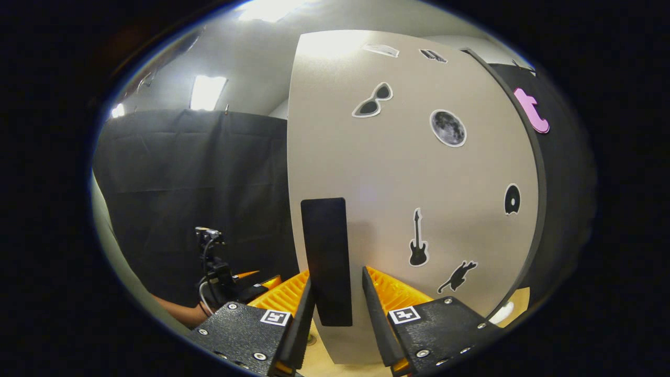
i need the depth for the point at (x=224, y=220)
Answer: 0.998 m from the camera.
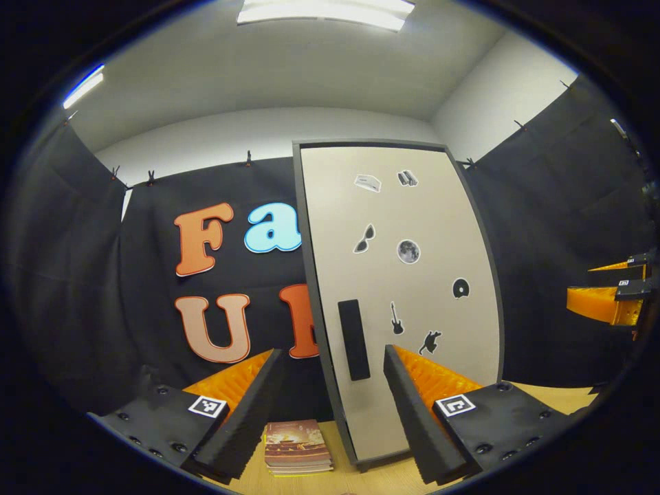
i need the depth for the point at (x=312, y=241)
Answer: 0.351 m from the camera.
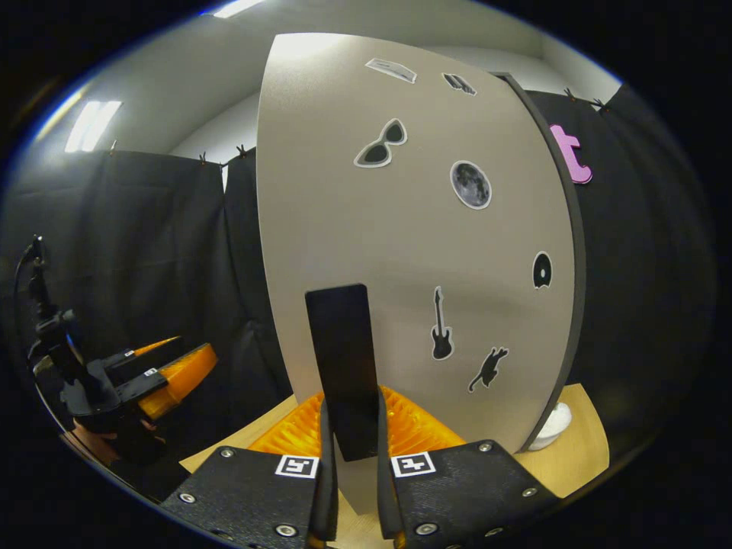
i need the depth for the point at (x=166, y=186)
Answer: 0.764 m from the camera.
